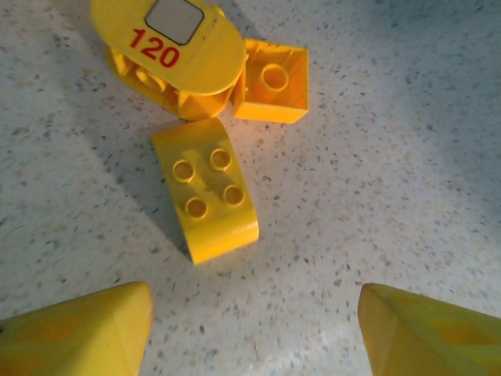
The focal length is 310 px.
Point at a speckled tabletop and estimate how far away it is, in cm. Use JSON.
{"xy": [391, 173], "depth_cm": 17.4}
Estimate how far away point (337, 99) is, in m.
0.171
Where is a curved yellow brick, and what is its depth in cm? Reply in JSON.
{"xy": [205, 189], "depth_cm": 12.7}
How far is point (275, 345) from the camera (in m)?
0.146
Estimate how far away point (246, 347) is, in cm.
14.2
